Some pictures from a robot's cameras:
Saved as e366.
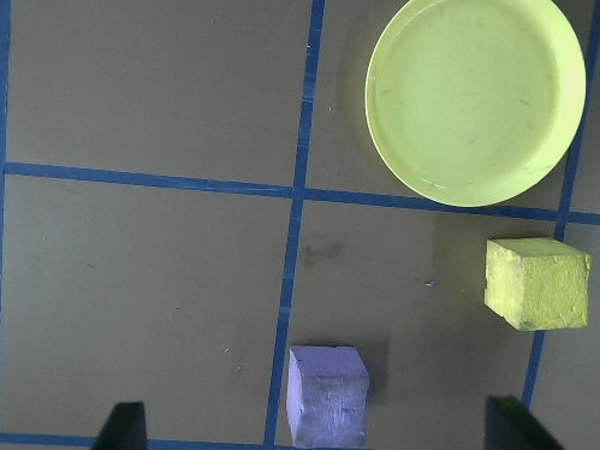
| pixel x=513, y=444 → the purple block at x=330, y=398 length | 32.9cm |
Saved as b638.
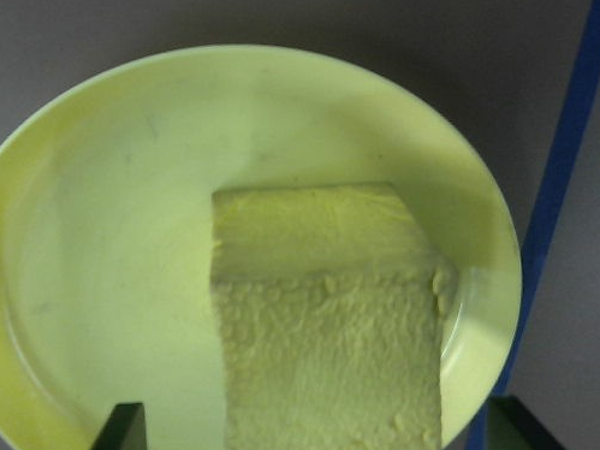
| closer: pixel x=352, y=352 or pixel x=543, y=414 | Pixel x=352, y=352 |
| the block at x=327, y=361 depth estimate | 13.6cm |
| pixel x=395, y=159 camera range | 17.6cm |
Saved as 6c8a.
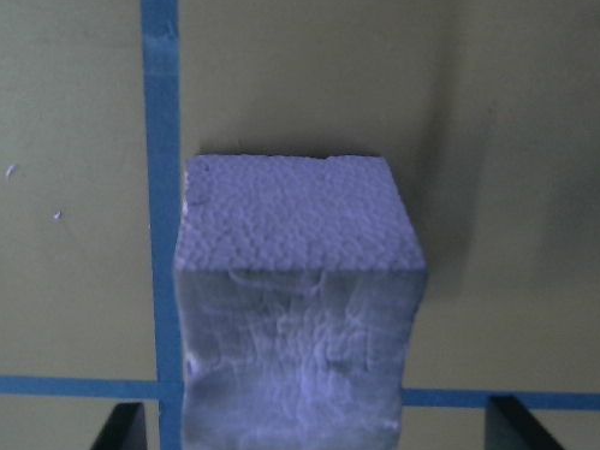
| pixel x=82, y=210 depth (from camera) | 17.5cm |
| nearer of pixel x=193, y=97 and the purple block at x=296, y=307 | The purple block at x=296, y=307 |
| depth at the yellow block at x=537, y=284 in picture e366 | 44.8cm |
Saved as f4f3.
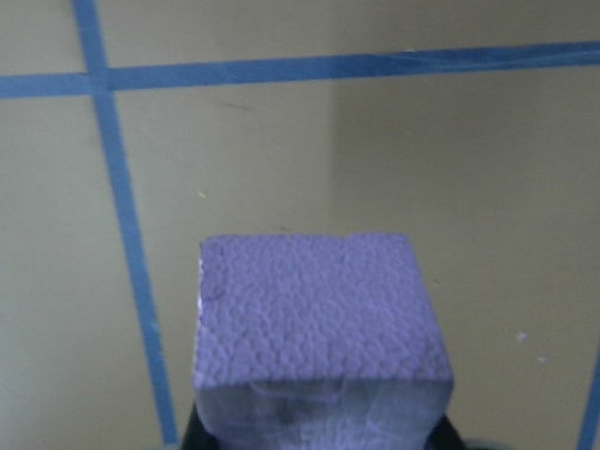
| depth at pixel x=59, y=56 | 22.4cm |
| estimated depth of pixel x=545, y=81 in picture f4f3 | 23.2cm |
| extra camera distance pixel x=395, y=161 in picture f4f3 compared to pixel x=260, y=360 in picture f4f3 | 13.2cm |
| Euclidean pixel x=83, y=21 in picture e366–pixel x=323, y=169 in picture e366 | 22.3cm |
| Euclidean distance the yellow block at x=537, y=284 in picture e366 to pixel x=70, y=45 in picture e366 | 41.0cm |
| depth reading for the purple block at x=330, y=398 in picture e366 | 44.8cm |
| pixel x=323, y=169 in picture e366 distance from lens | 46.7cm |
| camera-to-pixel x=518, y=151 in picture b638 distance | 18.8cm |
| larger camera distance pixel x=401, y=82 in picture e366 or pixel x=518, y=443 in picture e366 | Pixel x=401, y=82 in picture e366 |
